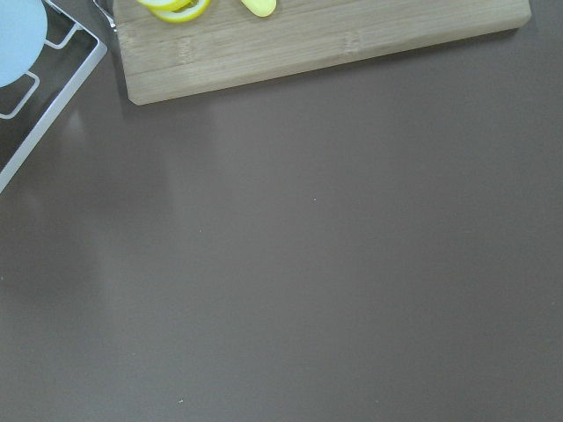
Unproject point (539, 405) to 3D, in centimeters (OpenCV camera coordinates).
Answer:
(20.6, 15.4, 32.5)

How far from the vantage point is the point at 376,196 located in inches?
13.23

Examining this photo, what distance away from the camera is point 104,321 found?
0.343m

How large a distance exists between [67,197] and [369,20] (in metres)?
0.290

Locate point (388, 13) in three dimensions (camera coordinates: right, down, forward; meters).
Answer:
(0.085, -0.160, 0.326)

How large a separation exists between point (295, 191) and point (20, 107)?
9.37 inches

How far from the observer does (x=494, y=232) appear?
1.086ft

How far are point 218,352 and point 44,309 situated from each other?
15.3 centimetres

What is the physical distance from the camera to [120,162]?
346mm

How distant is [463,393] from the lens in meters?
0.328

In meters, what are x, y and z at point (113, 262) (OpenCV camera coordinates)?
(-0.142, 0.041, 0.344)

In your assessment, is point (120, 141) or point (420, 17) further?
point (120, 141)

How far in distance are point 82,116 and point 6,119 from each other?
0.059m

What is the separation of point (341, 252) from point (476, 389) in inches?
6.03

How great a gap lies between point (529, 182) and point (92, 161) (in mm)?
362

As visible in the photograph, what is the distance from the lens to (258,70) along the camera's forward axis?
33.0cm

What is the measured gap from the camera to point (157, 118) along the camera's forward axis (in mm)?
346

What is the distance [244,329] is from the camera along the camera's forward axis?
0.338m

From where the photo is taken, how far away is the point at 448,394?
329 mm

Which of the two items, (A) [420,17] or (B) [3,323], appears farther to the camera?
(B) [3,323]
